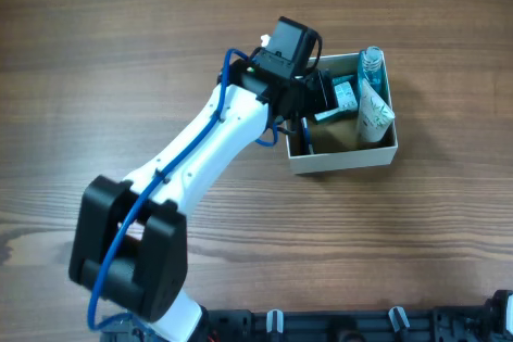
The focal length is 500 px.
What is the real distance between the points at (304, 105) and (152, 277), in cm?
37.1
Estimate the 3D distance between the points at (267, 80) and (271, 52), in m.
0.068
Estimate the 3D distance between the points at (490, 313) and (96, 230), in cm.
54.1
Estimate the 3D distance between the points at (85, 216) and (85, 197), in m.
0.018
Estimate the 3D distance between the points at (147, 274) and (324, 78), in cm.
42.8
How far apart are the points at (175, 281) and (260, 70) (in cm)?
25.8
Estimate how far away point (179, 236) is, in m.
0.434
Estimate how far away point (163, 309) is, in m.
0.474
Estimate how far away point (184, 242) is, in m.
0.452
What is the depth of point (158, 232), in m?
0.422
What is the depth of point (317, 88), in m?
0.746
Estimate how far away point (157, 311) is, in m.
0.457
